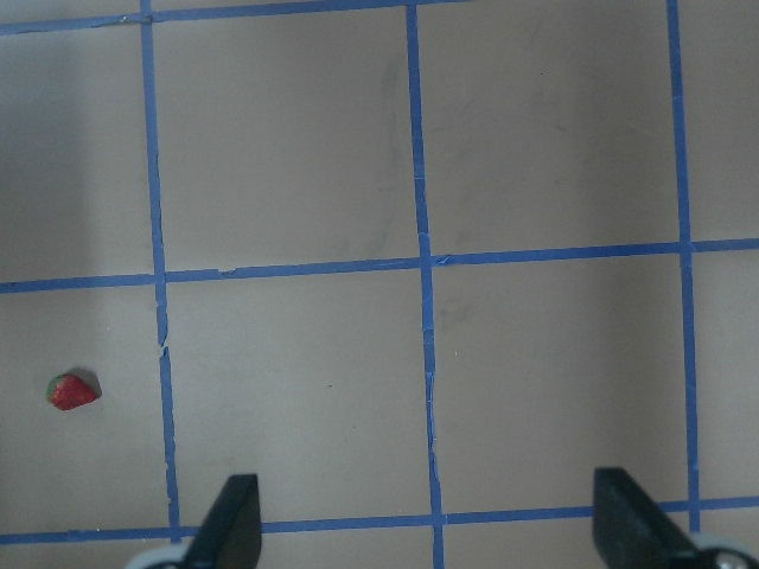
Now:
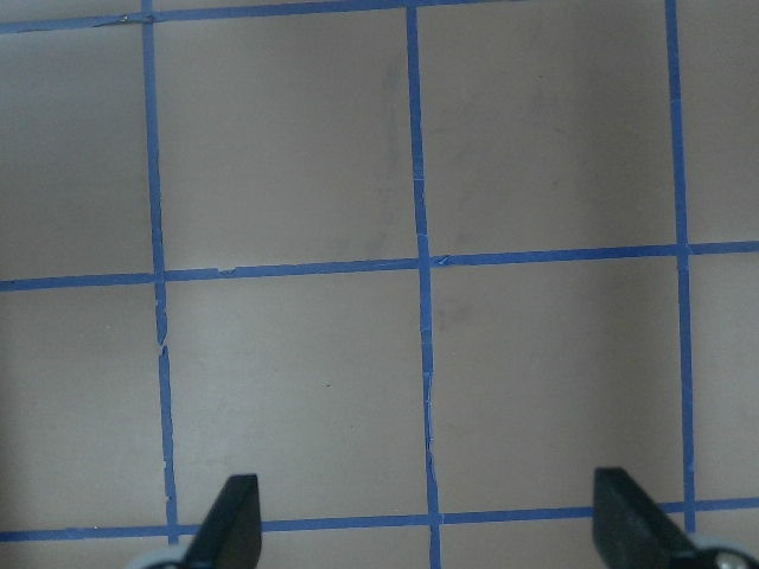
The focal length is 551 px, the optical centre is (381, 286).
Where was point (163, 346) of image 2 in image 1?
[163, 347]
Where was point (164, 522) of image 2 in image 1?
[166, 523]
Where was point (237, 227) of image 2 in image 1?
[238, 227]
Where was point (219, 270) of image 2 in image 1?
[220, 271]
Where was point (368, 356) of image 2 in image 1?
[369, 356]
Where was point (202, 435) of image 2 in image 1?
[203, 436]
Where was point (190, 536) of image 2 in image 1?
[191, 537]
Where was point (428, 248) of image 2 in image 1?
[430, 247]
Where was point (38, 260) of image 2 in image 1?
[38, 261]
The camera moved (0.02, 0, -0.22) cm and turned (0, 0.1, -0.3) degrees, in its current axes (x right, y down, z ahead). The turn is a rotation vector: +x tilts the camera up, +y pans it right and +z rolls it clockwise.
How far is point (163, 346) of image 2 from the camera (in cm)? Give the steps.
Same point in image 1: (163, 347)
Lens distortion: small
Without the rotation = (163, 347) rotated by (0, -0.1, 0.3) degrees = (162, 346)
Shift in x = 162 − 163 = -1 px, too small to triangulate
Estimated depth ≈ 50.7 cm
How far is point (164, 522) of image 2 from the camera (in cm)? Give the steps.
Same point in image 1: (166, 523)
Lens distortion: small
Without the rotation = (166, 523) rotated by (0, -0.1, 0.3) degrees = (164, 522)
Shift in x = 164 − 164 = 0 px, too small to triangulate
Estimated depth ≈ 51.3 cm
